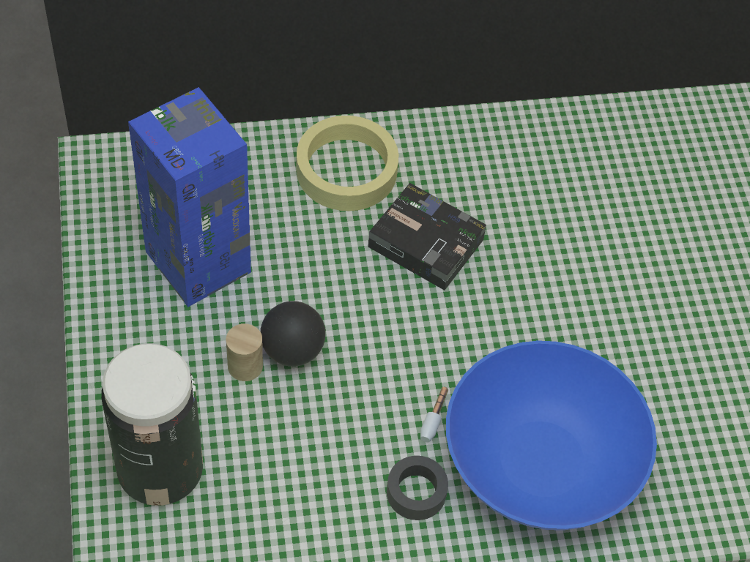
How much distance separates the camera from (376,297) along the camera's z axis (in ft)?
4.415

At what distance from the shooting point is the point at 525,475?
1249 millimetres

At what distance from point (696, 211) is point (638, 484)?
33.2 centimetres

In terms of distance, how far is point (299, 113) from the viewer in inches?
69.01

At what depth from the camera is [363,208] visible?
140.0 cm

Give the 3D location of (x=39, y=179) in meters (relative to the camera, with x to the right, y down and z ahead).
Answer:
(-0.563, -0.170, 2.493)

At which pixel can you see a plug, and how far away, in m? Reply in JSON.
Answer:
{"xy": [433, 418], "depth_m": 1.264}

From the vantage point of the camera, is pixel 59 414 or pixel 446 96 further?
pixel 59 414

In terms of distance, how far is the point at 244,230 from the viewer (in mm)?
1294

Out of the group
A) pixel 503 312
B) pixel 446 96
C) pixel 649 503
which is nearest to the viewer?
pixel 649 503

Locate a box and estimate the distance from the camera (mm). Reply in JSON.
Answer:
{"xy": [192, 195], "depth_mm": 1204}

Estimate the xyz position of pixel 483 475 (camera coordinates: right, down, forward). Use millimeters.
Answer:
(90, 162, 1237)

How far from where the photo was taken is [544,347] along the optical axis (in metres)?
1.266

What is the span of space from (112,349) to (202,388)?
0.089m

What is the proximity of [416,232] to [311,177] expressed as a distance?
0.377ft

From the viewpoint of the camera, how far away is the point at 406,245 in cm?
134.7

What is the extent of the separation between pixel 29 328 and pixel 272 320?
115.7 cm

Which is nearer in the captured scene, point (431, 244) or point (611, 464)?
point (611, 464)

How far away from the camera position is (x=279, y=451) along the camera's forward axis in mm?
1254
